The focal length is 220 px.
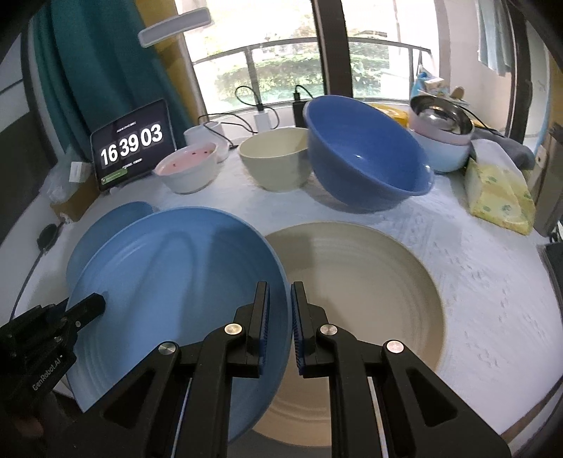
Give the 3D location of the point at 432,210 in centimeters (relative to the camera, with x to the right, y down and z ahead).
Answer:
(20.4, -2.6, 23.4)

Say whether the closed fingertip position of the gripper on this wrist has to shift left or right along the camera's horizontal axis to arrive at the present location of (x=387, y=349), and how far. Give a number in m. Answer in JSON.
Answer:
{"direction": "right", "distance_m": 0.038}

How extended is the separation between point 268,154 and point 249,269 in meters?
0.250

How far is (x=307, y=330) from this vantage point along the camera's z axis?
3.05 inches

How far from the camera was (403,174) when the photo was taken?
24.2 centimetres

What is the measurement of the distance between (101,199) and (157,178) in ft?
0.647

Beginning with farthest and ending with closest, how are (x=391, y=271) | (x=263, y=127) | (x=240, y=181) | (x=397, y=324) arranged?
(x=263, y=127) > (x=240, y=181) > (x=391, y=271) > (x=397, y=324)

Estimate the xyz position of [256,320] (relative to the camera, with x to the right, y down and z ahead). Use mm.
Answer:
(-9, 37, 84)

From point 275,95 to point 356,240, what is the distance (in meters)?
2.009

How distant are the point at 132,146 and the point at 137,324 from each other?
0.477 m

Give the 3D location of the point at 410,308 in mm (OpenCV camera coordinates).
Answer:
(116, 69, 155)

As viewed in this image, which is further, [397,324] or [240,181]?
[240,181]

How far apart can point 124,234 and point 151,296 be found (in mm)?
64

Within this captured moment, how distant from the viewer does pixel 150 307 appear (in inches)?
6.00

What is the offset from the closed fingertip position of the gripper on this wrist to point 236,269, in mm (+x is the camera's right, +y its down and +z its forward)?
(-33, -6, 32)

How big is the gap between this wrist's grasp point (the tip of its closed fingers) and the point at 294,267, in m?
0.082

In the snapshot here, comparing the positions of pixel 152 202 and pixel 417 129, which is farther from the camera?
pixel 152 202

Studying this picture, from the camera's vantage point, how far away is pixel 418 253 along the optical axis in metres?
0.195

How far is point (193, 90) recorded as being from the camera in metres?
0.411

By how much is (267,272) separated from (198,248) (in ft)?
0.235

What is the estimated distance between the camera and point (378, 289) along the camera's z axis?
6.98 inches

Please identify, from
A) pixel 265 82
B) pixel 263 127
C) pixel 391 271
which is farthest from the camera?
pixel 265 82

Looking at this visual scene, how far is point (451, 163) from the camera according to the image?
0.247 meters

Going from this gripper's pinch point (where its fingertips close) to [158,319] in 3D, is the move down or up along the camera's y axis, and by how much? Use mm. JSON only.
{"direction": "down", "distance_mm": 36}

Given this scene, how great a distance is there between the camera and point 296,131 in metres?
0.331

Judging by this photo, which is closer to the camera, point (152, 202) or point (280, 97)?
point (152, 202)

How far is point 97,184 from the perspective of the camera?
16.61 inches
